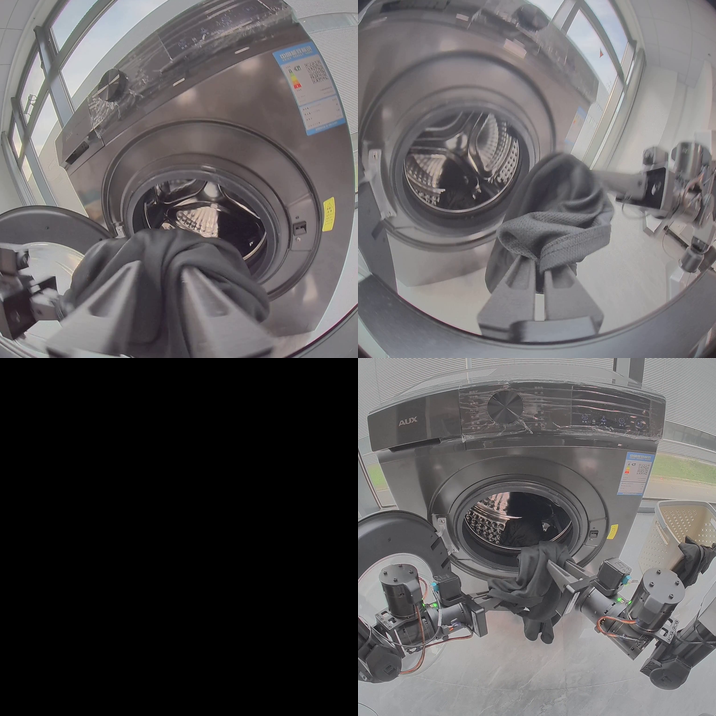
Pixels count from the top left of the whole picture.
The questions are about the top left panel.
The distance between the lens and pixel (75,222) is 28.3 cm.
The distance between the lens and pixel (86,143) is 28.0 cm.
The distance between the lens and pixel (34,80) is 123.4 cm.
